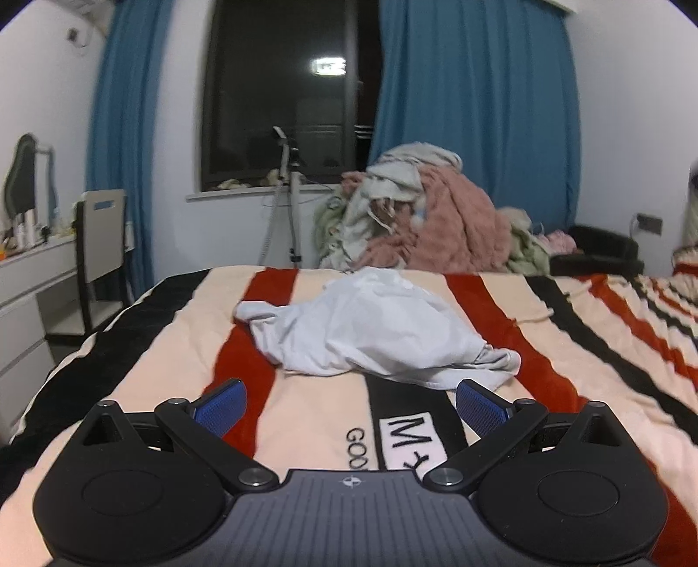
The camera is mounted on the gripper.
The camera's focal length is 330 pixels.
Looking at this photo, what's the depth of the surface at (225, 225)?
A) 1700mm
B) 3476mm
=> A
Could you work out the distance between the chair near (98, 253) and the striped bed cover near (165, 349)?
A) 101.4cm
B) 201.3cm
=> A
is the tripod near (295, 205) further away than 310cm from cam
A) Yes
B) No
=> B
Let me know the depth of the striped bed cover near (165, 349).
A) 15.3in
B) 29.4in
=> A
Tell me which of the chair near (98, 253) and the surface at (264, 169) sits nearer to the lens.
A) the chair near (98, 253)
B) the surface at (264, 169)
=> A
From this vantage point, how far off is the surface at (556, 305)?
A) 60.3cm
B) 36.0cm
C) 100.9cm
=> A
